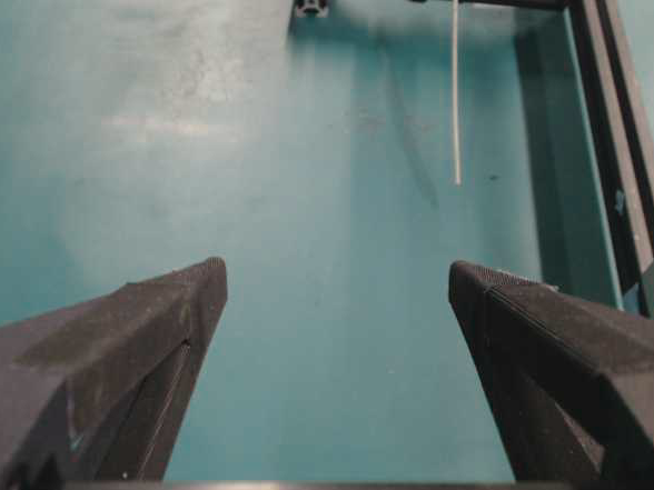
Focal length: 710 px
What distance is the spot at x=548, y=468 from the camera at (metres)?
0.122 metres.

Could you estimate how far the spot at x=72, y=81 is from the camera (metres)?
0.381 metres.

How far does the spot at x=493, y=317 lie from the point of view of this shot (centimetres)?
13.2 centimetres.

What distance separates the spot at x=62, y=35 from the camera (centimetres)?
40.3 centimetres.

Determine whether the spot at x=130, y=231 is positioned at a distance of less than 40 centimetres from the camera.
Yep.

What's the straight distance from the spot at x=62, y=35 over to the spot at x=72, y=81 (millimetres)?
42 millimetres.

